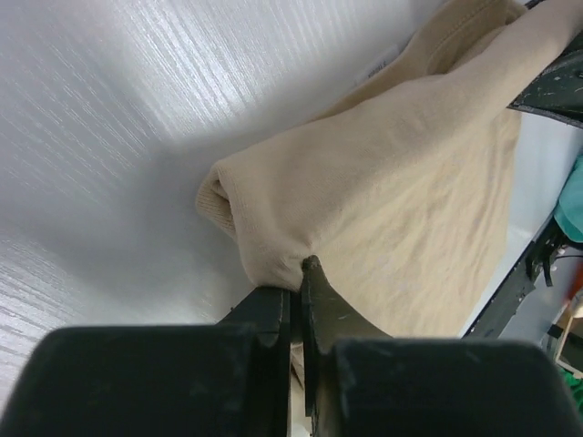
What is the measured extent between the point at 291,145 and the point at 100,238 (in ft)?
0.233

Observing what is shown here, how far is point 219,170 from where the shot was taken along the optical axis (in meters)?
0.119

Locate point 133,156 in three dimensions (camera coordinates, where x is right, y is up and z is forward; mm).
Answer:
(-49, 19, 108)

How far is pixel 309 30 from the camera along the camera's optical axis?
0.430 feet

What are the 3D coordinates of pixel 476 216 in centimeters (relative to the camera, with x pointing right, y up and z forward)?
(13.1, 0.2, 25.6)

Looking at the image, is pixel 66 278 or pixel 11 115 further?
pixel 66 278

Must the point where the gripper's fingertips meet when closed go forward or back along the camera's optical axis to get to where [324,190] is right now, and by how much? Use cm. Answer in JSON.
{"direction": "back", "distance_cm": 2.4}

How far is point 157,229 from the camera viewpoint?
4.80 inches

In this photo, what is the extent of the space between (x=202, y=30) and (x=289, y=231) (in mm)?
67

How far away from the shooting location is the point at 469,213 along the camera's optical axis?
9.73 inches

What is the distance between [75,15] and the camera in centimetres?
8.6

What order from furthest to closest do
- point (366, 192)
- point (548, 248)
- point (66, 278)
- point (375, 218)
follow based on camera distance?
point (548, 248) > point (375, 218) > point (366, 192) > point (66, 278)

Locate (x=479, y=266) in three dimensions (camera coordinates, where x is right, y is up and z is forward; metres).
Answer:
(0.156, -0.040, 0.300)

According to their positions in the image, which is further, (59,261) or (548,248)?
(548,248)

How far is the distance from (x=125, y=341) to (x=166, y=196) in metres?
0.092

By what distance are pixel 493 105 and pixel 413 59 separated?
0.041 metres

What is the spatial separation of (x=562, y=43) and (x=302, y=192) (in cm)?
13.5

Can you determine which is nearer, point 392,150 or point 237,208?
point 237,208

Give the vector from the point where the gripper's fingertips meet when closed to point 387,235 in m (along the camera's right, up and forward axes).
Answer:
(0.048, 0.010, 0.042)

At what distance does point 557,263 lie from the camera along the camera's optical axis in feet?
1.814

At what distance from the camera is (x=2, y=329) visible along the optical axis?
0.102 meters

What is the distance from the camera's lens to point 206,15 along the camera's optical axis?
0.348 feet

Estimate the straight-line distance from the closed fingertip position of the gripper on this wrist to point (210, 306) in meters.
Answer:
0.041

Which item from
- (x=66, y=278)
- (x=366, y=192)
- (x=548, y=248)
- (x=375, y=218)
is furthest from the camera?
(x=548, y=248)

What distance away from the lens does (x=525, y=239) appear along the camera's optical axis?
44.3 cm

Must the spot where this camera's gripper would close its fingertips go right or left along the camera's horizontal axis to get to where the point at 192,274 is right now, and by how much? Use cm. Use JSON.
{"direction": "left", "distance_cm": 4.1}

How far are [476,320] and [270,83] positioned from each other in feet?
1.390
